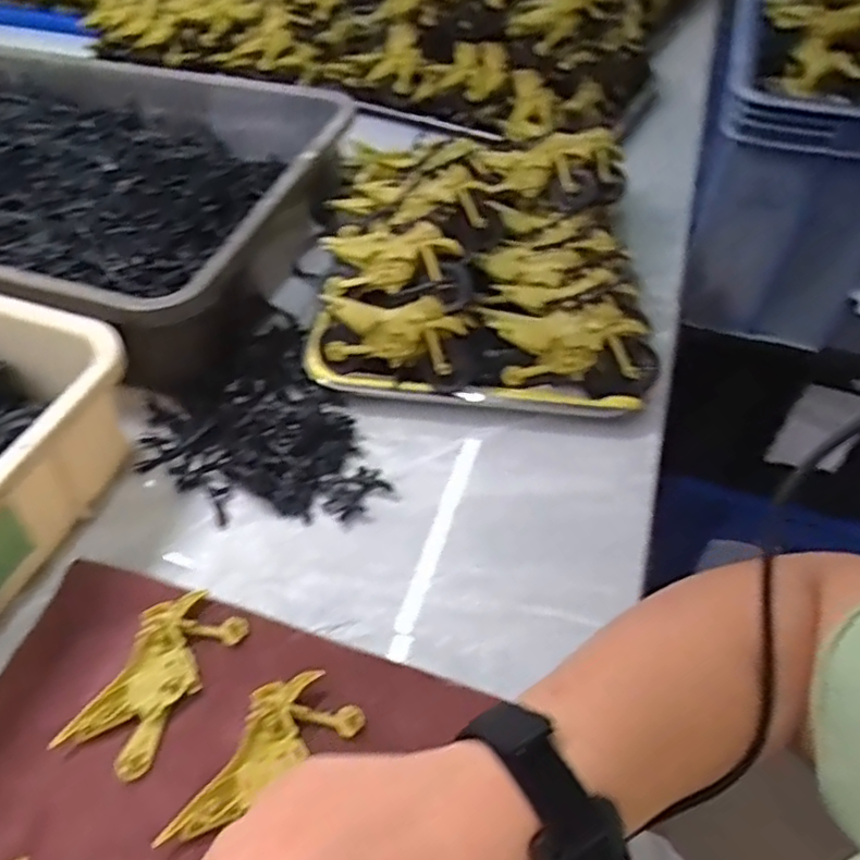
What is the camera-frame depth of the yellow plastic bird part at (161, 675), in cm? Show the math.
Edge pixels: (242, 616), (120, 780)
True size parallel to the image plane ≈ 11.3 cm
Size in the image = √((242 − 120)² + (780 − 616)²) = 204 px
Focal length ≈ 730 px
Distance = focal length × true size ÷ size in the image = 730 × 11.3 ÷ 204 = 40.4 cm
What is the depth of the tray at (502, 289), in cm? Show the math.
Edge pixels: (303, 355), (657, 355)
True size parallel to the image plane ≈ 29.7 cm
Size in the image = 657 − 303 = 354 px
Distance = focal length × true size ÷ size in the image = 730 × 29.7 ÷ 354 = 61.2 cm
